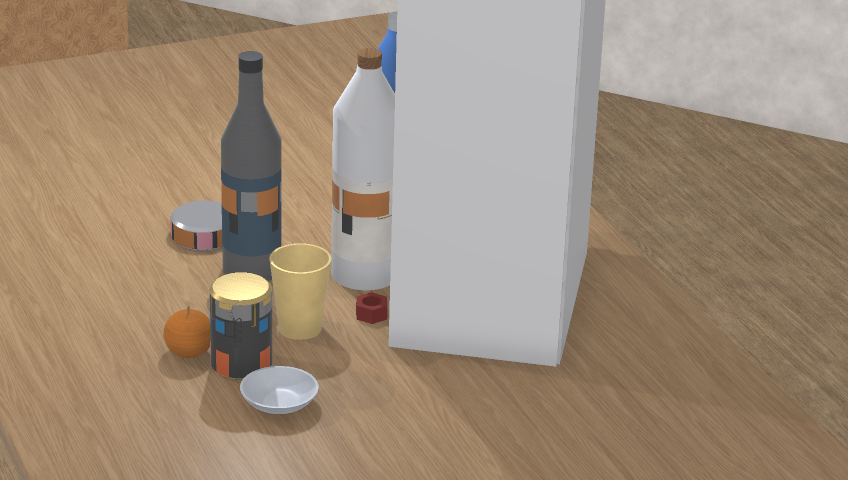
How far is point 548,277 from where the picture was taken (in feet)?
8.801

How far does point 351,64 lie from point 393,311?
33.01 inches

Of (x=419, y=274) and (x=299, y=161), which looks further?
(x=299, y=161)

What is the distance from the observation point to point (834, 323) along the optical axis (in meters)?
4.430

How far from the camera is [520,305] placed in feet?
8.882

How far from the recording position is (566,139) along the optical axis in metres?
2.593

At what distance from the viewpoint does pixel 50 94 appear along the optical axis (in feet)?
11.056

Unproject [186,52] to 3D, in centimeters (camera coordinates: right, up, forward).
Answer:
(-36.9, 29.2, 351.8)

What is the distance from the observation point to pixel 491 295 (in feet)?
8.884

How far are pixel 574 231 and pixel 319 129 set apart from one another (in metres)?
0.666

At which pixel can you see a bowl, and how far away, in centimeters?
(279,389), 266.8 centimeters

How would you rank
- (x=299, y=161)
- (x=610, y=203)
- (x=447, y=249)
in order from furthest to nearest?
(x=610, y=203) > (x=299, y=161) > (x=447, y=249)

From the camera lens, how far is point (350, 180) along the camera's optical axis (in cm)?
281.6

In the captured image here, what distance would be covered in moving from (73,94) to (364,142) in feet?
2.444

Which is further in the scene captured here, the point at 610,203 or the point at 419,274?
the point at 610,203

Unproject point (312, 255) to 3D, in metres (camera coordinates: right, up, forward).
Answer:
(-0.137, -0.019, 2.783)

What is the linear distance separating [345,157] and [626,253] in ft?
1.402

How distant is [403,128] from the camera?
8.607 feet

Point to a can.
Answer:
[198,225]
